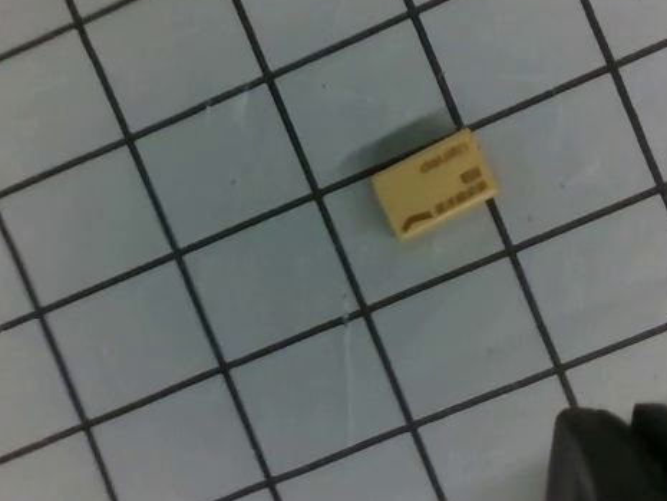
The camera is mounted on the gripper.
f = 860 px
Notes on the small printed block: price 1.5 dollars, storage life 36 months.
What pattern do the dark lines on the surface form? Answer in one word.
Grid

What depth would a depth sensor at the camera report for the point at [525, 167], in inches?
Estimated at 11.1 inches.

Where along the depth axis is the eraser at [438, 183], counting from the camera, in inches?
10.7 inches from the camera.

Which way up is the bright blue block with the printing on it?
The block with printing on it is yellow, not blue, and its printed side faces up.

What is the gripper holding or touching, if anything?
Nothing that can be seen

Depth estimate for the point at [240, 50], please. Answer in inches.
11.1 inches or so.

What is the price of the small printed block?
1.5 dollars

